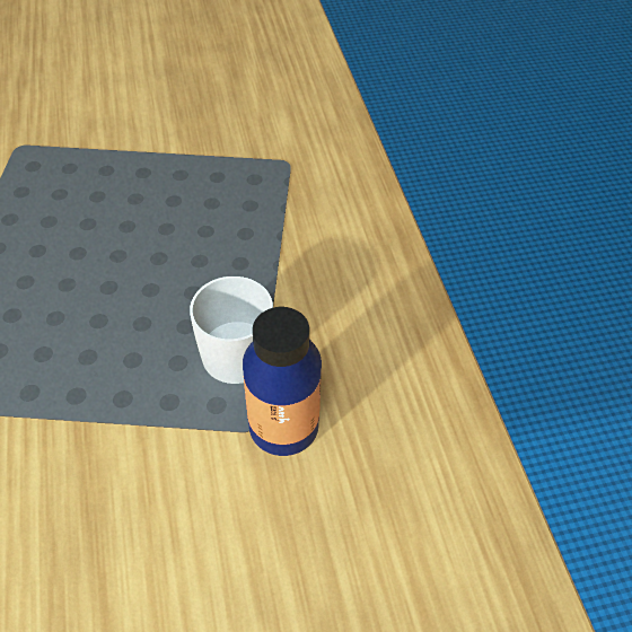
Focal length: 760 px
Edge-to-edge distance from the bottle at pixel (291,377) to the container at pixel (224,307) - 1.5 cm
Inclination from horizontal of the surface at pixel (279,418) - 90 degrees
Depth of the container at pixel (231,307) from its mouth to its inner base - 4.4 cm
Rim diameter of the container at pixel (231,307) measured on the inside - 4.8 cm
